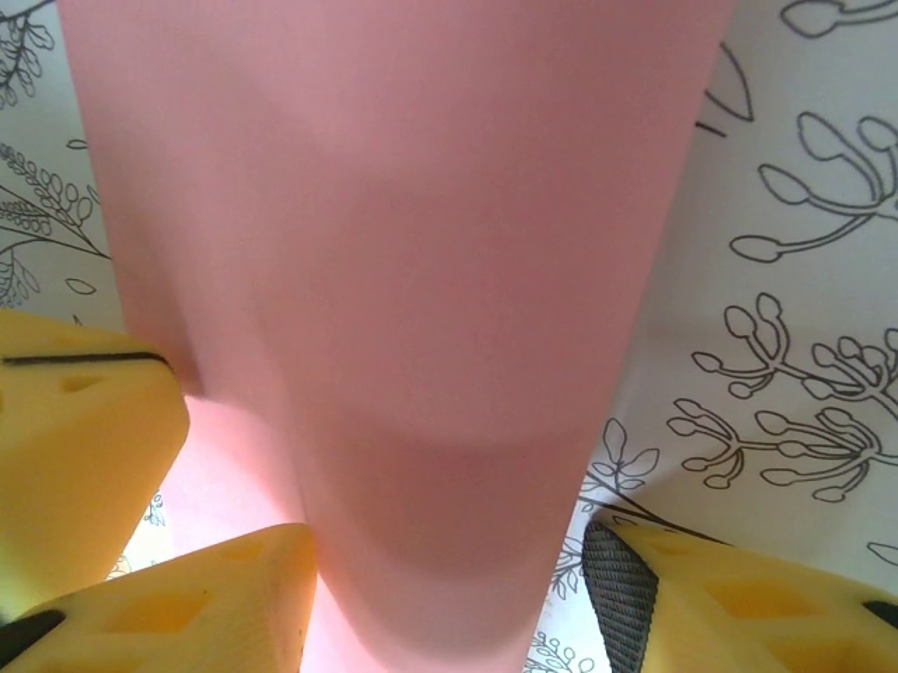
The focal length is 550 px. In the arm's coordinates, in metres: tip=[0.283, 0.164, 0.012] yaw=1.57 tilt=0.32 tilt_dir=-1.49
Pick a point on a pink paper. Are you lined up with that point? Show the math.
Pink paper: pixel (385, 211)
Going straight down, the gripper lands at: (460, 544)
Gap right in the image ≈ -0.007 m
Gap up in the image ≈ 0.058 m
Image right, in the arm's axes = (cos(yaw), sin(yaw)) = (cos(1.57), sin(1.57)) = (0.001, 1.000)
Image up, in the arm's axes = (-sin(yaw), cos(yaw)) = (-1.000, 0.001)
Move = gap right × image right + gap up × image up = -0.007 × (0.001, 1.000) + 0.058 × (-1.000, 0.001) = (-0.058, -0.007) m
New position = tip + move = (0.283, 0.164) + (-0.058, -0.007) = (0.225, 0.157) m
Length of the move = √((-0.058)² + (-0.007)²) = 0.058 m
Lined up (within 0.02 m)? 0.058 ≥ 0.02, so no
